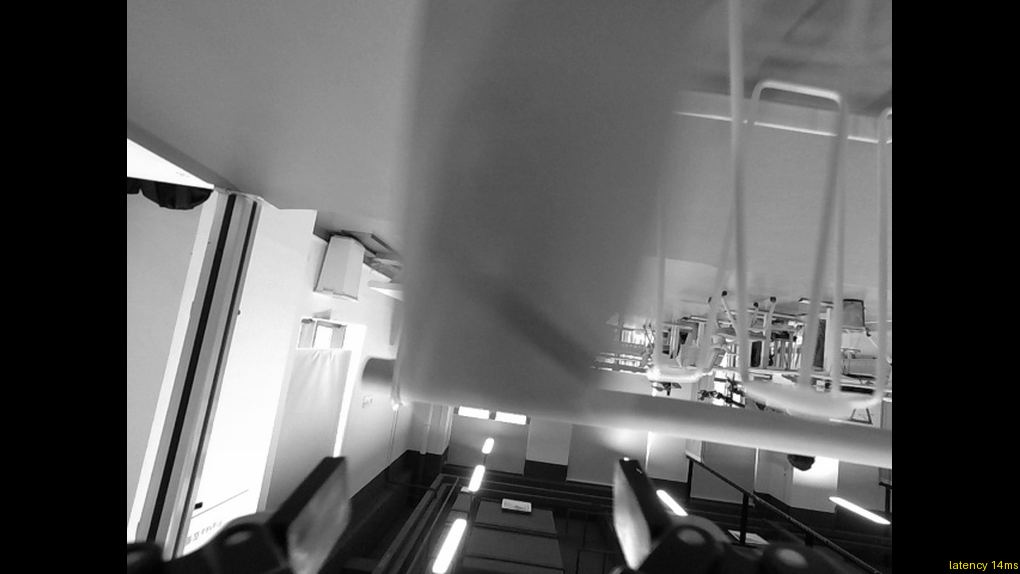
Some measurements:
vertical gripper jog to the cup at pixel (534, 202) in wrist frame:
9 cm up
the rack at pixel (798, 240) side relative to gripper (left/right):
right
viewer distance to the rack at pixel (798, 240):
46 cm
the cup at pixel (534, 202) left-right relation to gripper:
right
